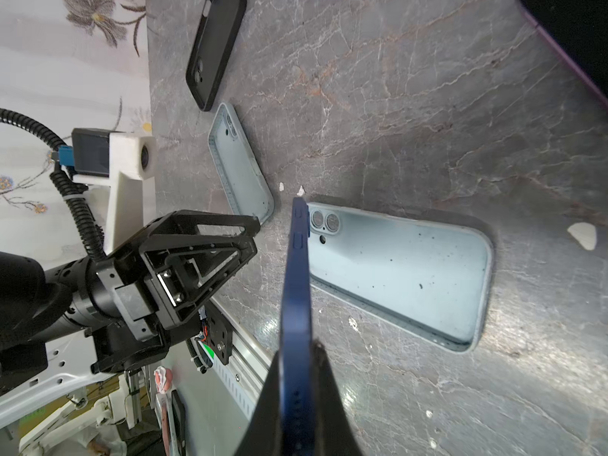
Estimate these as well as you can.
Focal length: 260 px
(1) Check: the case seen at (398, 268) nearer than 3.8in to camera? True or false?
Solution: False.
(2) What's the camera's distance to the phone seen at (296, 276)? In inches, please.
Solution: 3.4in from the camera.
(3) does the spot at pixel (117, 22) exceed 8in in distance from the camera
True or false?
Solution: True.
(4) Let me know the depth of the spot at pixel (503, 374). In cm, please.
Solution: I'd estimate 15.5cm.
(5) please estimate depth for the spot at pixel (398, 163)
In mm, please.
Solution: 181mm.
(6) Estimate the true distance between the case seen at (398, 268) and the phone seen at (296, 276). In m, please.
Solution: It comes to 0.127m.
